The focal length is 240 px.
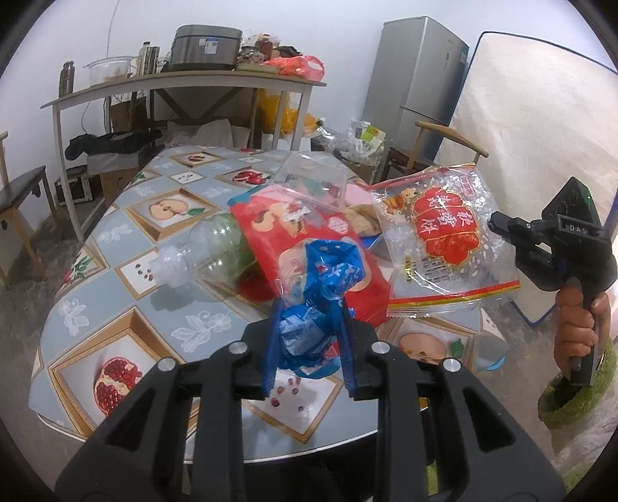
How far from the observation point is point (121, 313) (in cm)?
18.3

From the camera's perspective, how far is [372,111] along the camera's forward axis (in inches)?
75.63

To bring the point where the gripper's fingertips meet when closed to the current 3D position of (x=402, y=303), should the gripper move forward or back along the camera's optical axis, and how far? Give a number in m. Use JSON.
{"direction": "forward", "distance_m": 0.054}

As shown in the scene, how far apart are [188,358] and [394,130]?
1999 mm

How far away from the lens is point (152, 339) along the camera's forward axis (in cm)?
17.7

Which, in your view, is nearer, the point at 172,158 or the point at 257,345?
the point at 257,345

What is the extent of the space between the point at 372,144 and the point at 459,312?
71.21 inches

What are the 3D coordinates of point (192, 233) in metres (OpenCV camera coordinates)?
(-0.120, -0.013, 0.222)

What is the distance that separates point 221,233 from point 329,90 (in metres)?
2.238

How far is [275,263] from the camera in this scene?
22.1 centimetres

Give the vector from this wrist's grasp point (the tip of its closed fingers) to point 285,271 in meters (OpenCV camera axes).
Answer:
(-0.023, -0.012, 0.088)

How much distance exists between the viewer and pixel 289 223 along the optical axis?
254mm

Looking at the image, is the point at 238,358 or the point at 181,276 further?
the point at 181,276

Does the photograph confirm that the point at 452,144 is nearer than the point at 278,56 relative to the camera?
No

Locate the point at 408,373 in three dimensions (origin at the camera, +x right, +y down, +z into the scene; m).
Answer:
(0.032, 0.042, 0.065)

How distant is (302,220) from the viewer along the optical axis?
0.864ft

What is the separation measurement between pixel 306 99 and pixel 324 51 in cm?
148.4

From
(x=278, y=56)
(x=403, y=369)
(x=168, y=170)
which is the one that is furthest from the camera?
(x=278, y=56)

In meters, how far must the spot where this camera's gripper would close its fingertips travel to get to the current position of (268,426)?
0.112

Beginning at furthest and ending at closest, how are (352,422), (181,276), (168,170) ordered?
(168,170) → (181,276) → (352,422)

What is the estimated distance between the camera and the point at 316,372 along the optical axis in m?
0.114

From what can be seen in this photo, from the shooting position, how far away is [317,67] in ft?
2.817

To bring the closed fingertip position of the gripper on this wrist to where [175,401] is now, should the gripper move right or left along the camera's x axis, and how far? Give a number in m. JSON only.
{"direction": "left", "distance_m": 0.042}

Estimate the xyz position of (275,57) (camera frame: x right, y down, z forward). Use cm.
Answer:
(-25.9, -139.6, 133.0)

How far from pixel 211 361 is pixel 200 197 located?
15.55 inches

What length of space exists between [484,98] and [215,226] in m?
2.065

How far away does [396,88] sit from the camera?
61.32 inches
